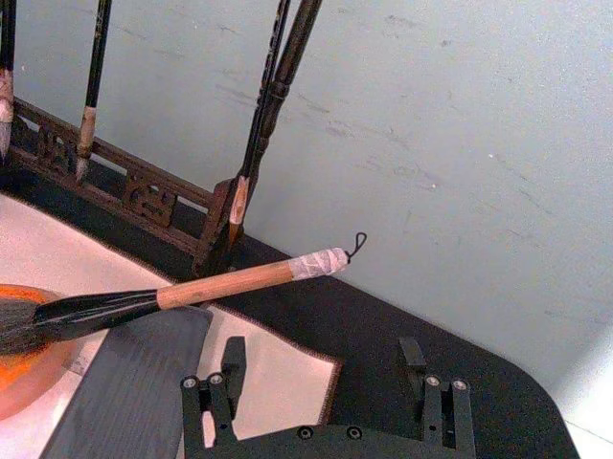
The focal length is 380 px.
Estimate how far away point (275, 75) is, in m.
0.257
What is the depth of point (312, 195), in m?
0.455
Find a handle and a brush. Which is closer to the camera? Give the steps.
Handle: pixel (329, 262), depth ≈ 22.1 cm
Brush: pixel (102, 18), depth ≈ 26.7 cm
Comparison: 22.1 < 26.7
Closer: handle
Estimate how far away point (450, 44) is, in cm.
36.2
